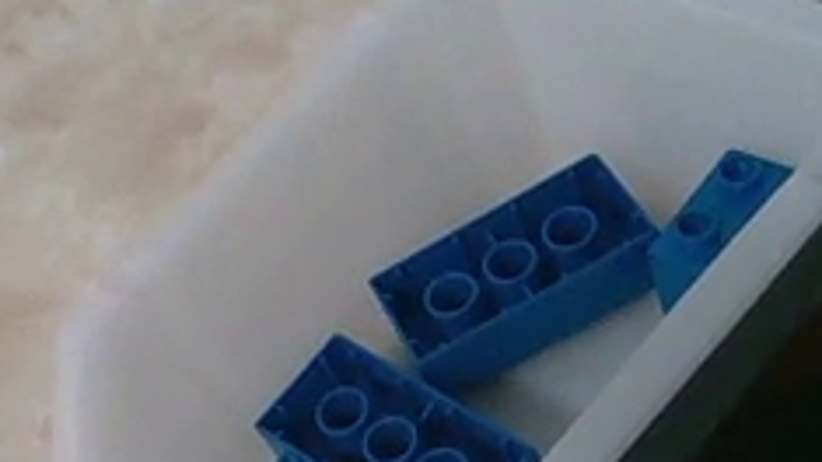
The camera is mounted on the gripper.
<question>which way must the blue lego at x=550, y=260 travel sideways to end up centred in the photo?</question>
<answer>Left</answer>
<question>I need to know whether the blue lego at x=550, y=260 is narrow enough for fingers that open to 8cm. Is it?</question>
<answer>Yes</answer>
